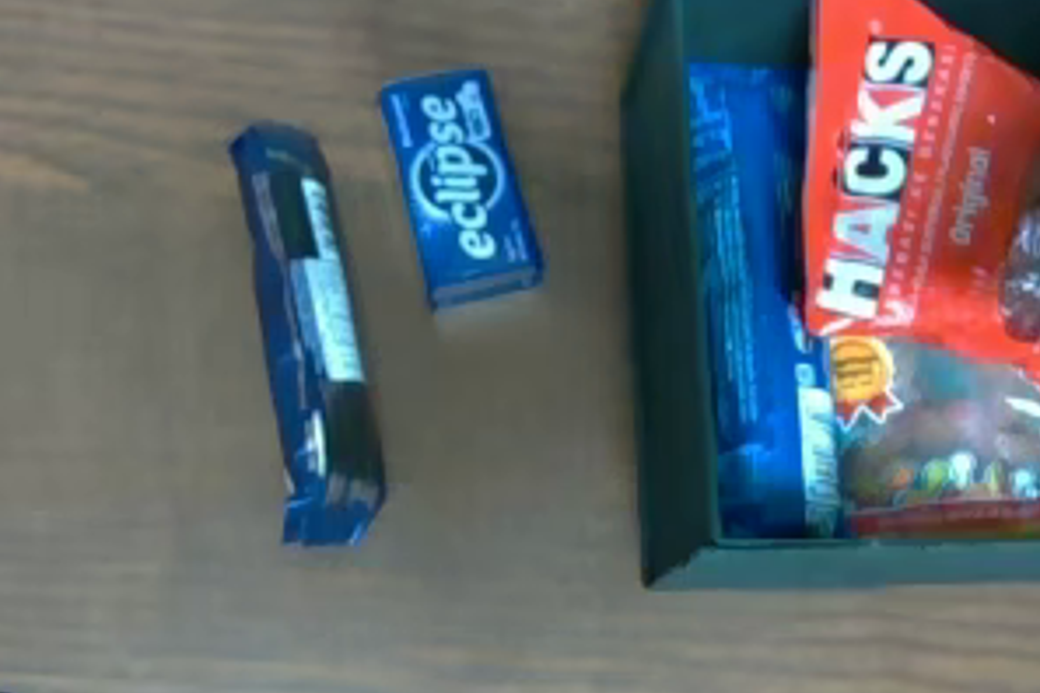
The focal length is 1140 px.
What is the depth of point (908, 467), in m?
0.368
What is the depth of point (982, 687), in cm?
36.7
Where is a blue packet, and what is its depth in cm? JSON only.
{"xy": [313, 351], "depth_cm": 34.7}
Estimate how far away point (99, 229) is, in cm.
38.5
